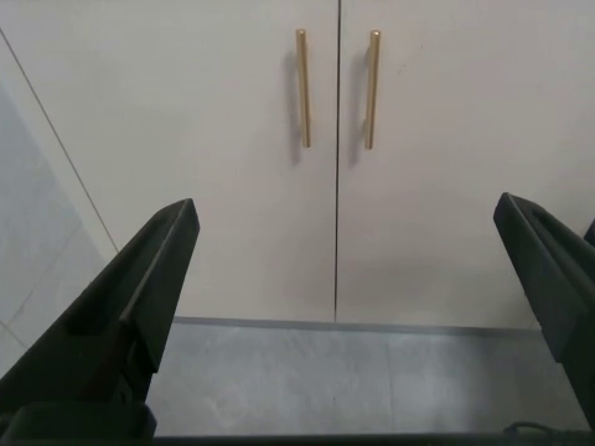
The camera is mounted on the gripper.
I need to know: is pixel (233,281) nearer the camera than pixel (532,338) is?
yep
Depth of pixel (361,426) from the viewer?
76.9 centimetres
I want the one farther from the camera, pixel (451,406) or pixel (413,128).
pixel (451,406)
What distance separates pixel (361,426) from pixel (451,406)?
19.1 centimetres
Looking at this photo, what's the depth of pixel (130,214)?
65.7 centimetres
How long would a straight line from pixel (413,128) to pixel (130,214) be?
45.5 centimetres
